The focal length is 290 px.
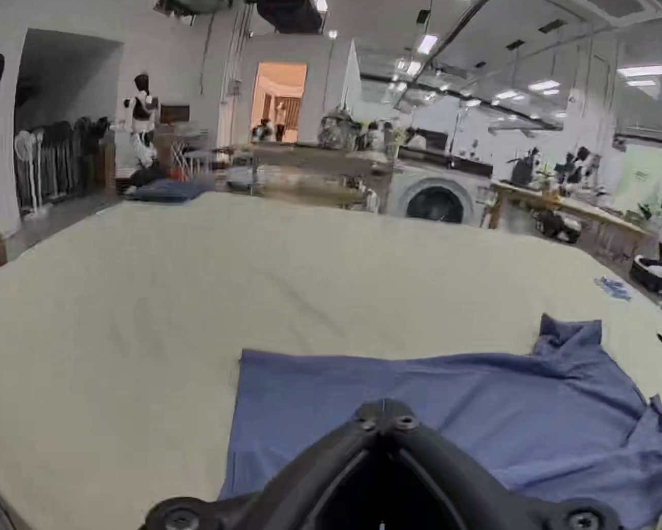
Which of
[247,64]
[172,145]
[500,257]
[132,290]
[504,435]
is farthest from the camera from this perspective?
[247,64]

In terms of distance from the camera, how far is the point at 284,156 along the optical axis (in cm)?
162.8

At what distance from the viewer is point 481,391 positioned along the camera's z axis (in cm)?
34.5

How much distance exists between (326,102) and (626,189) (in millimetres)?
6202

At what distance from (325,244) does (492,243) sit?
678mm

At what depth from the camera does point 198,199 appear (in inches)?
38.36

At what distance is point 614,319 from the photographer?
0.547 metres

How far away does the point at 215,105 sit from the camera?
5174 mm

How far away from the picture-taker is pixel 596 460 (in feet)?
0.689

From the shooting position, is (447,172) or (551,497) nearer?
(551,497)

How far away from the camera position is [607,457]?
20.9 cm

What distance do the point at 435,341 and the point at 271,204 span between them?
80.8cm

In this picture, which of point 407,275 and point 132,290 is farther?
point 407,275

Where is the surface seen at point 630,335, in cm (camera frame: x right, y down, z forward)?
(79.2, 19.0, 47.5)

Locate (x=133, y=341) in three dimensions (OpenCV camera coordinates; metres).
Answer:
(-0.287, 0.104, 0.351)

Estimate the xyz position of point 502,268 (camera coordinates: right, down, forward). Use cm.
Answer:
(52.2, 0.8, 78.5)

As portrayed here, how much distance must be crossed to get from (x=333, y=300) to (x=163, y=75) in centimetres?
606.8

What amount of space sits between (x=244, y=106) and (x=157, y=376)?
22.521ft

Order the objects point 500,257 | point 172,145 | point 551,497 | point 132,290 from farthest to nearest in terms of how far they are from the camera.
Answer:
1. point 172,145
2. point 500,257
3. point 132,290
4. point 551,497

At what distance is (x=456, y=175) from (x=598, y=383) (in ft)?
4.576

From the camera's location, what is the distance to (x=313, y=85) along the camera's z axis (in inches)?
219.40

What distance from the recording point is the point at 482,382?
0.358 m

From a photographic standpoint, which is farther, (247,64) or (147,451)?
(247,64)
